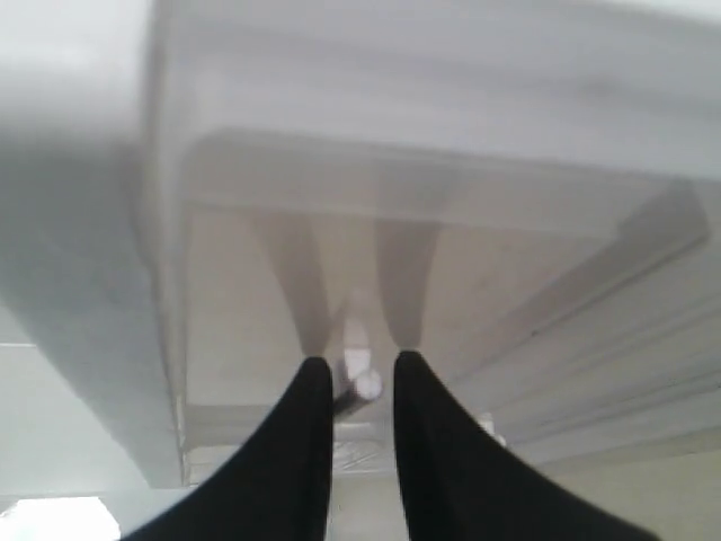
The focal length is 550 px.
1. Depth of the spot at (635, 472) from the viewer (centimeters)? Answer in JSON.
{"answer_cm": 27.9}
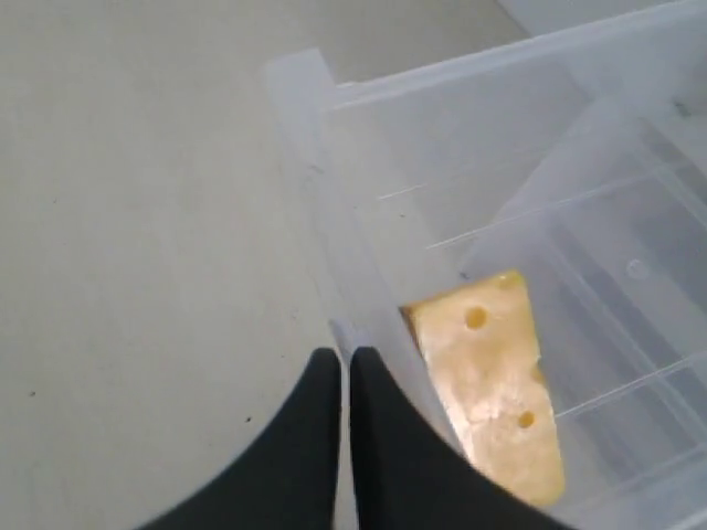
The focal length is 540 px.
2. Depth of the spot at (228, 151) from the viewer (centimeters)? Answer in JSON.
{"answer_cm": 37.8}
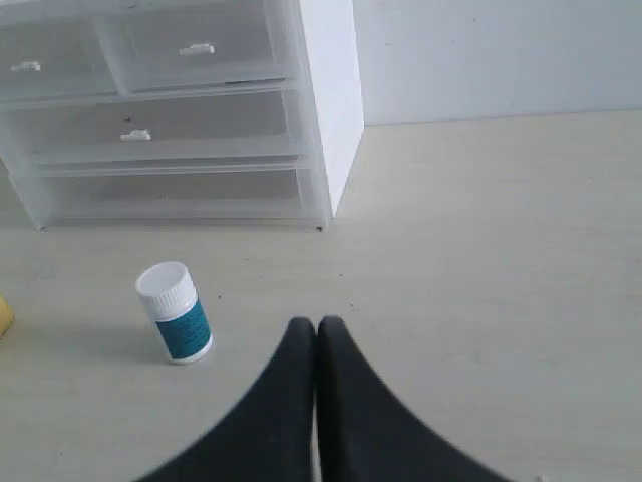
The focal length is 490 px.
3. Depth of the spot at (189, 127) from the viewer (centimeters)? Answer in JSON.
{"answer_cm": 47.2}
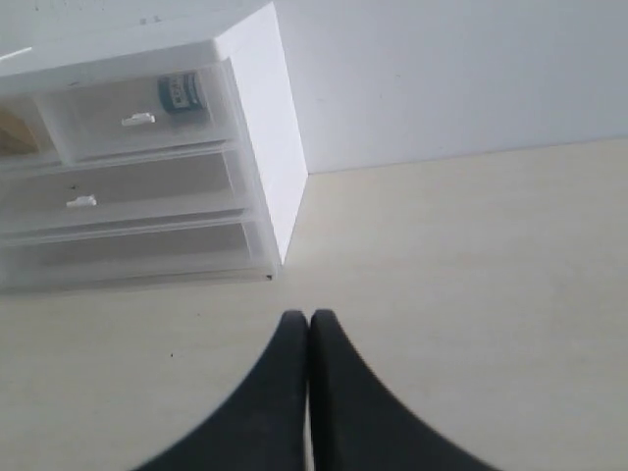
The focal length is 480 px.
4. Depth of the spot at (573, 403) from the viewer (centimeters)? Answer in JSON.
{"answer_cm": 31.3}
